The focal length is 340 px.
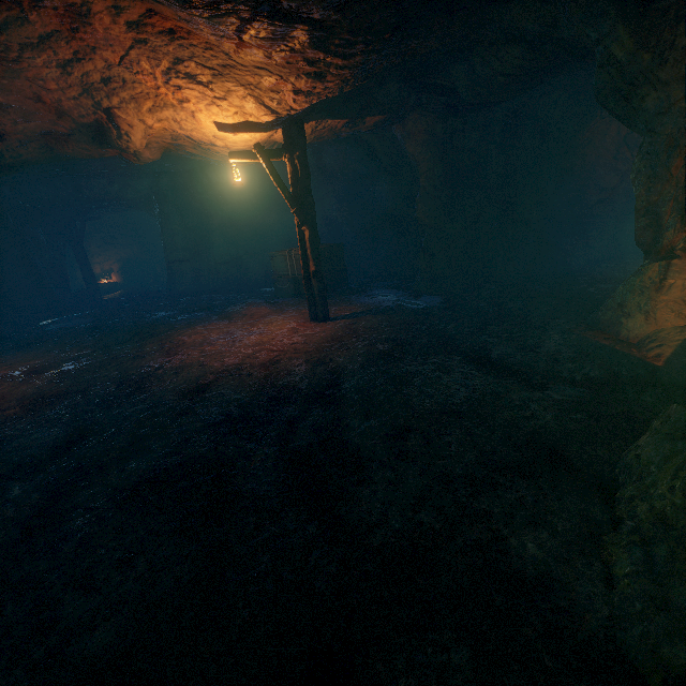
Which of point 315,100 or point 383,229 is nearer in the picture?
point 315,100

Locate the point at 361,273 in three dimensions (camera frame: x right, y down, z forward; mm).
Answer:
(819, -3017, 14969)

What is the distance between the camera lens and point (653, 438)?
3.01 m

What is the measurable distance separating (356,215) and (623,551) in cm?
1364

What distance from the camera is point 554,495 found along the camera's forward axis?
301 cm

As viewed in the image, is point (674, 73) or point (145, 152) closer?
point (674, 73)

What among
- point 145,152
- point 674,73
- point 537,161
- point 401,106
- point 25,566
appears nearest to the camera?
point 25,566

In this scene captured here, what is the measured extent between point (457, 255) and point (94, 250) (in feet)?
75.1

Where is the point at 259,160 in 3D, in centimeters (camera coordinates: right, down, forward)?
(-191, -420, 788)

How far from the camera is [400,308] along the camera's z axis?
9.42 metres

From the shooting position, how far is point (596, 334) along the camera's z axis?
19.1 ft

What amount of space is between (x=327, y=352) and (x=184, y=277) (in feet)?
37.4

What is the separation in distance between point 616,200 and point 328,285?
34.5ft

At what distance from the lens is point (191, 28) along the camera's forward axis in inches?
182

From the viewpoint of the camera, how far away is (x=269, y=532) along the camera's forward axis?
2988mm

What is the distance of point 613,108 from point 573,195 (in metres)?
6.99

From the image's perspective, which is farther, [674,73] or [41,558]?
[674,73]

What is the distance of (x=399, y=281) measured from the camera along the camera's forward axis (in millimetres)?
13352

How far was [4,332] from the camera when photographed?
1230 centimetres

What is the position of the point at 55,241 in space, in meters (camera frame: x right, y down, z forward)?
(-13.65, -4.80, 16.27)

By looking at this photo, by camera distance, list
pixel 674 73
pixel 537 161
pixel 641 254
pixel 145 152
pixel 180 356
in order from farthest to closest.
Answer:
pixel 641 254 > pixel 537 161 > pixel 145 152 > pixel 180 356 > pixel 674 73

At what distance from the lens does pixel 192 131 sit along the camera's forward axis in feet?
26.2

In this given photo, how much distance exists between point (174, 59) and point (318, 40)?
2.78 meters
